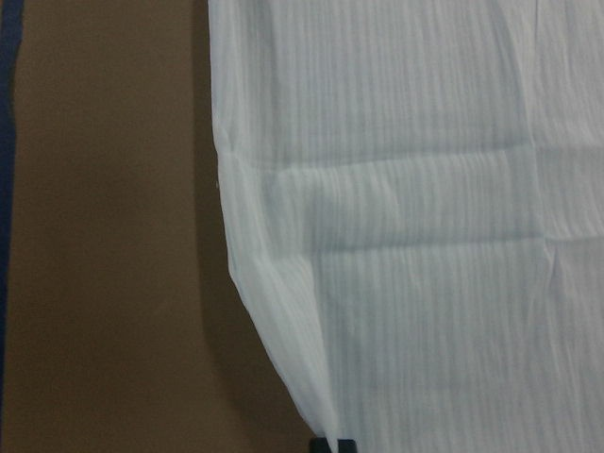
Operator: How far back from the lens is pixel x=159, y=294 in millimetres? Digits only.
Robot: 184
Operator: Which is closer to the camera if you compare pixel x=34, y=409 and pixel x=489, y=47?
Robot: pixel x=34, y=409
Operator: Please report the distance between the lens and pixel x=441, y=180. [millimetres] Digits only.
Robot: 200
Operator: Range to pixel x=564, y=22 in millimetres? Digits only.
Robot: 220
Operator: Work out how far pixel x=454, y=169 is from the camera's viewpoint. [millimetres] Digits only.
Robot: 202
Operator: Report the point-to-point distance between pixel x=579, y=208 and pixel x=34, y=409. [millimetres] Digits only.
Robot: 250
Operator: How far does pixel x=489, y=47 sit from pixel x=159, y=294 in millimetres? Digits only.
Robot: 193
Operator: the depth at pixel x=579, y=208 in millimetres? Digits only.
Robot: 202
